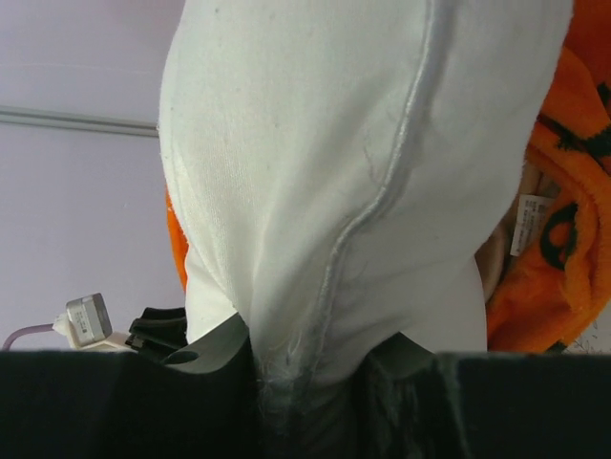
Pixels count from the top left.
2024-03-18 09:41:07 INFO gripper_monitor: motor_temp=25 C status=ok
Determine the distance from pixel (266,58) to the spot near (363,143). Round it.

3 cm

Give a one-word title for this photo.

Fabric

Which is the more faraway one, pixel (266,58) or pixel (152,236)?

Pixel (152,236)

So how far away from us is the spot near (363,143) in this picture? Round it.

8 cm

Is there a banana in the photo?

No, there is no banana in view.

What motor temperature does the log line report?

25 C

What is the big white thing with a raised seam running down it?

It is a piece of white fabric, held up close to the camera.

